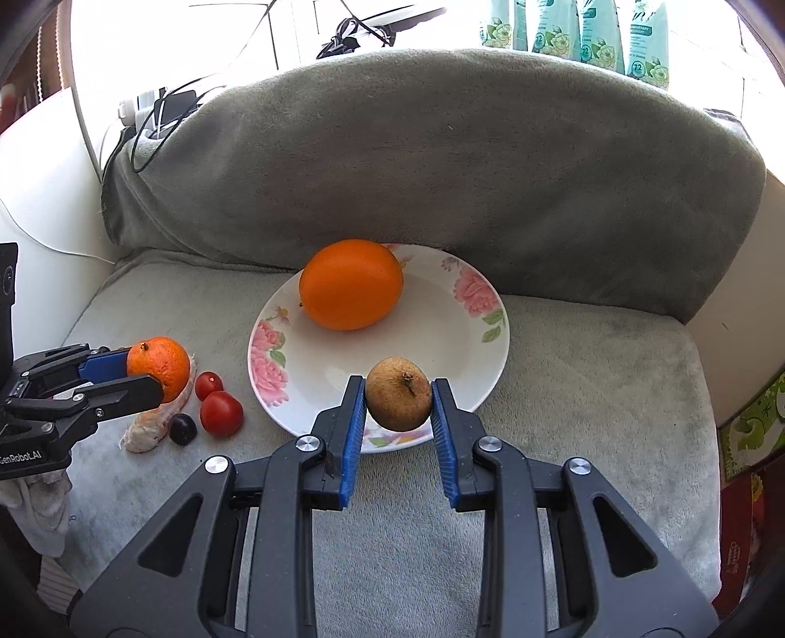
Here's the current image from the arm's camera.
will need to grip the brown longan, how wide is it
Approximately 2.6cm.

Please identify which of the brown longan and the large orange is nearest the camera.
The brown longan.

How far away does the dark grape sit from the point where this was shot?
Around 17.0cm.

